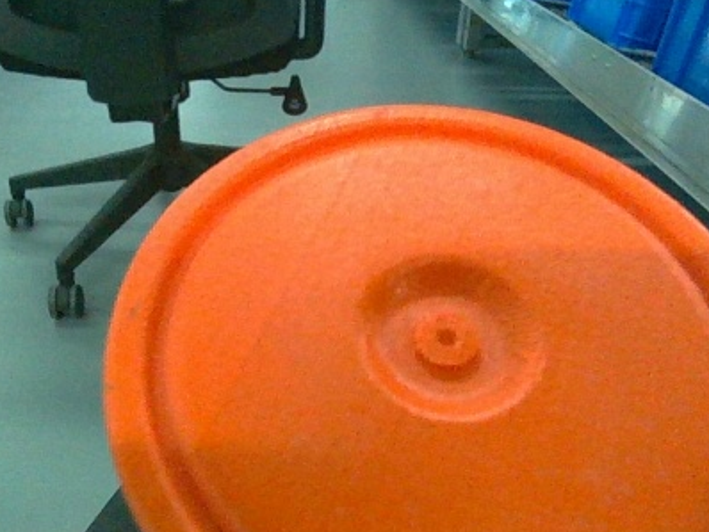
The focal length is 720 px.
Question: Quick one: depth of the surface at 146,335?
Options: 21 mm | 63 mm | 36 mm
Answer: 63 mm

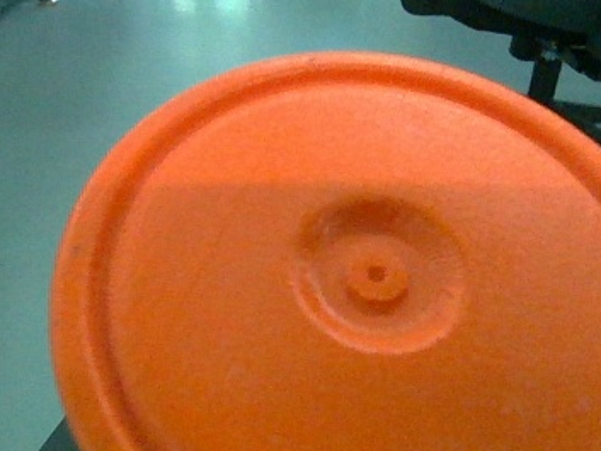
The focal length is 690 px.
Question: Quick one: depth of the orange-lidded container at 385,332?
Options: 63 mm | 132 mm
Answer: 63 mm

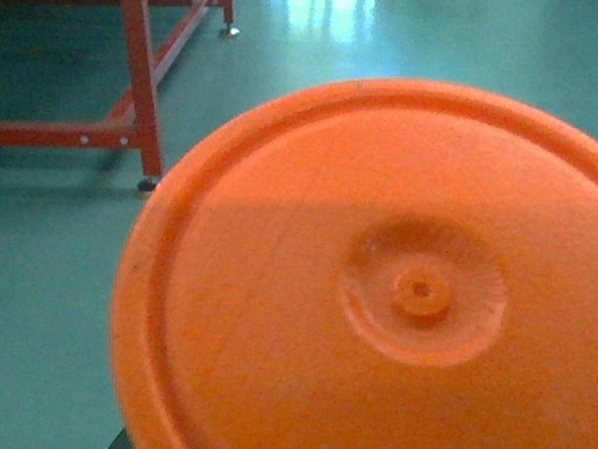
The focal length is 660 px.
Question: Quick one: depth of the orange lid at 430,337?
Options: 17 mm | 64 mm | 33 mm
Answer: 64 mm

